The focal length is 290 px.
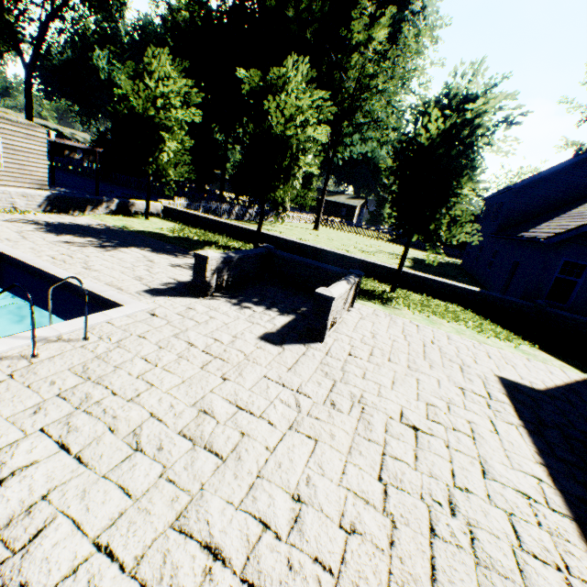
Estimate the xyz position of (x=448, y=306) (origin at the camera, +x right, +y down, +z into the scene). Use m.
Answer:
(6.21, 0.53, 11.79)

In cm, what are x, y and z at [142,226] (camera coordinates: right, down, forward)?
(-734, -328, 1428)

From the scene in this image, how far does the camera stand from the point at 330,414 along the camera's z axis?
4133 mm

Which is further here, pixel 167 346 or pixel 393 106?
pixel 393 106

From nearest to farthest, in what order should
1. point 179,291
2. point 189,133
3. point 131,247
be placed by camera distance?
point 179,291
point 131,247
point 189,133

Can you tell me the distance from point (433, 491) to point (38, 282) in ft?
28.9

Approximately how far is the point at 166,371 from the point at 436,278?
39.7 feet

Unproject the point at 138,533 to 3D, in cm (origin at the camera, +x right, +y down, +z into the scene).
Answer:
(-122, 188, 230)

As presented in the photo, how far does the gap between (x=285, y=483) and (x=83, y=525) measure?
5.59 feet

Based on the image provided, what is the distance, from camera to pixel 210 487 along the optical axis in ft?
9.10

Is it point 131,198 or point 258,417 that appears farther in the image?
point 131,198

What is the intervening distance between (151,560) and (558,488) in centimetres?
469

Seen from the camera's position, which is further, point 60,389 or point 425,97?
point 425,97

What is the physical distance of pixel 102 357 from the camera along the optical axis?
167 inches

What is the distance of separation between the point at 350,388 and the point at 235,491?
256 cm

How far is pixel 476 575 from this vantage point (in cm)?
254

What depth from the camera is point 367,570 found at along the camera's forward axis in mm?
2396

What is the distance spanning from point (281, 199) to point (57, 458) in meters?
12.9

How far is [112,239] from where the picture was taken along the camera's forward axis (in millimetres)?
10578

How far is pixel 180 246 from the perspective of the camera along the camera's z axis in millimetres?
11930

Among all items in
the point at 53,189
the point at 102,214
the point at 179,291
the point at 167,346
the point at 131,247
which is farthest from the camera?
the point at 53,189

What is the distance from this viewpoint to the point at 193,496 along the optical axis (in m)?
2.66

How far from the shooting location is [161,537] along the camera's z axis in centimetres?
231
